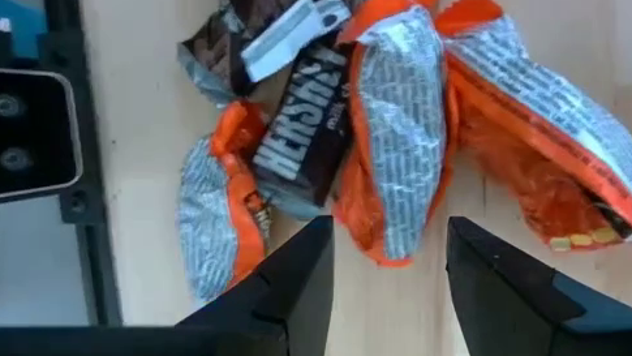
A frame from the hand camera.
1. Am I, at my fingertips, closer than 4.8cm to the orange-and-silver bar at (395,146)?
yes
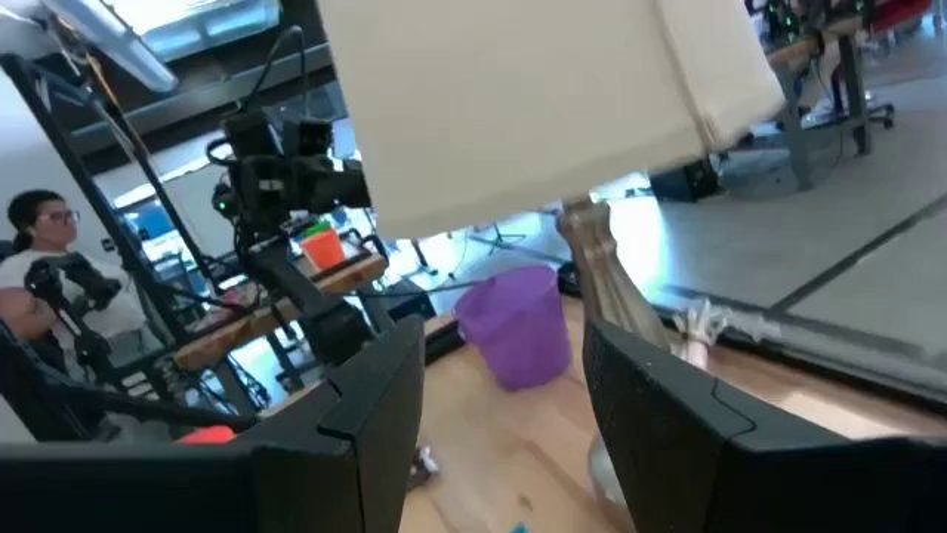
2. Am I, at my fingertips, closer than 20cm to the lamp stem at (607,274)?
no
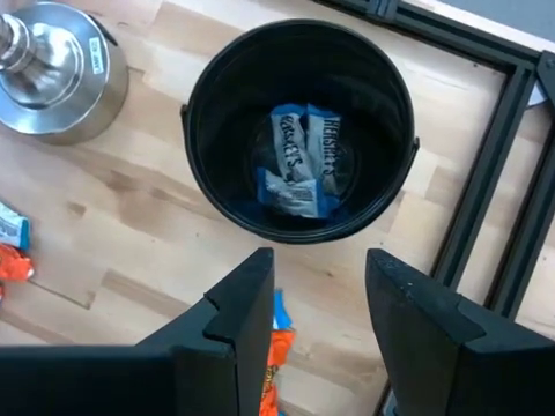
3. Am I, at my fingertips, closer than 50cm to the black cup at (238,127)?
yes
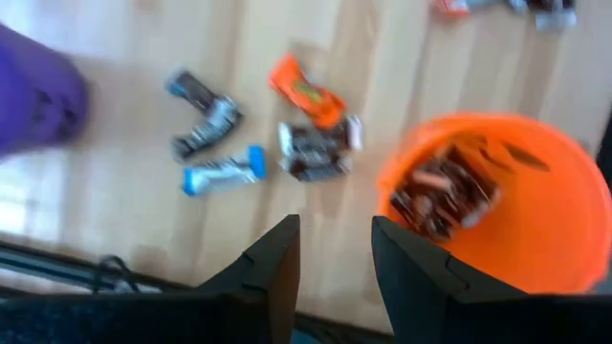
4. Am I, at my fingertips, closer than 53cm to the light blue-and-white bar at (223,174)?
yes
